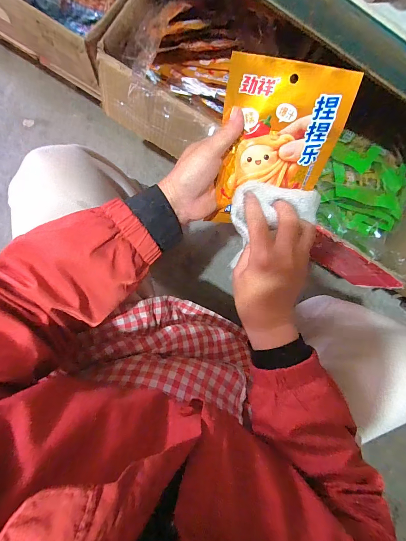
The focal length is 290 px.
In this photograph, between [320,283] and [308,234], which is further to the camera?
[320,283]

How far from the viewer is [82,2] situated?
1.667 feet

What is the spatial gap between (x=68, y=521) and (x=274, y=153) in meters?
0.32

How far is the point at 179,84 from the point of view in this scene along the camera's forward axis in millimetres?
472

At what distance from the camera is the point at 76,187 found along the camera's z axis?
306mm

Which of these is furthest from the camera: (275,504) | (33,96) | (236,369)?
(33,96)

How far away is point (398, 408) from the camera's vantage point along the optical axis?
0.36m

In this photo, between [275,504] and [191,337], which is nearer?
[275,504]

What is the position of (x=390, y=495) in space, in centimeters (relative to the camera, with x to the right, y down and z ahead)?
(51.7, 62.2, 80.3)

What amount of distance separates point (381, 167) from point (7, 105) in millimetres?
836

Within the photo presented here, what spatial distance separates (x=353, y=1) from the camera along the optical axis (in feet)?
0.95

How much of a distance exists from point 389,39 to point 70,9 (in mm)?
517

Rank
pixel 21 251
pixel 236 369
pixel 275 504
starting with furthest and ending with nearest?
pixel 236 369
pixel 21 251
pixel 275 504

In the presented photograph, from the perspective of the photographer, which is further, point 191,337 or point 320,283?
point 320,283

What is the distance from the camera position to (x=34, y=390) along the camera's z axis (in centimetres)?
19.6

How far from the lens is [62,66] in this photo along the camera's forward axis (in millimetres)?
526

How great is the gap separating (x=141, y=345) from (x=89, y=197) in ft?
0.61

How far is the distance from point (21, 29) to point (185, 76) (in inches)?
11.53

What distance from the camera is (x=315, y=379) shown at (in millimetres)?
288

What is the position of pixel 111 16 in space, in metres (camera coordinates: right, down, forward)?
(-0.139, -0.383, 0.439)

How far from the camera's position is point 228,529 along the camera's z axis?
6.92 inches

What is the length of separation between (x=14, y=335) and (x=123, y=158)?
0.61 m

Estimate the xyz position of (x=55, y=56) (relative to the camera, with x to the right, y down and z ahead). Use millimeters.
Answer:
(-261, -378, 513)
